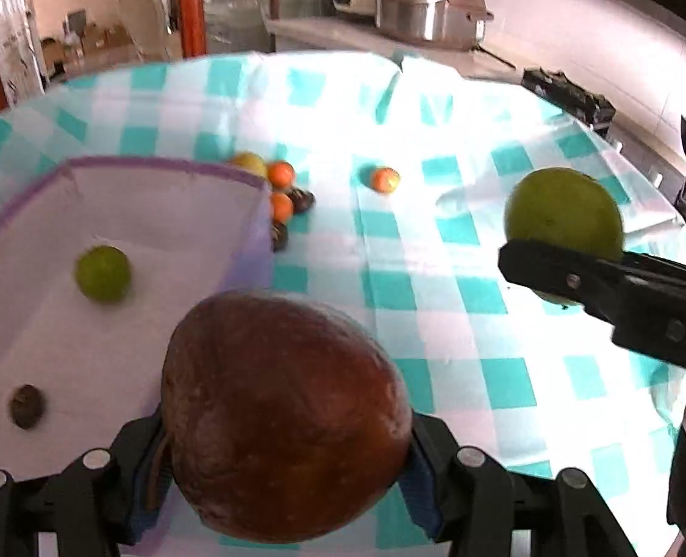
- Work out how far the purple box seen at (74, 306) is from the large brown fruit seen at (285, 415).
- The distance is about 14.7 inches.
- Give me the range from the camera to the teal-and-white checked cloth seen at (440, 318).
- Depth: 14.9 inches.
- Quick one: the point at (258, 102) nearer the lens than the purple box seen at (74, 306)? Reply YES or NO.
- NO
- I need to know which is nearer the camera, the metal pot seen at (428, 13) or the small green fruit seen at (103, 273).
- The small green fruit is the nearer one.
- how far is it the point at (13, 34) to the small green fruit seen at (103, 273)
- The distance is about 88.2 inches.
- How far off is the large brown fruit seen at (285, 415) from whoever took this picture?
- It's about 2.4 inches away.
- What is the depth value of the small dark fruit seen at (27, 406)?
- About 8.7 inches.
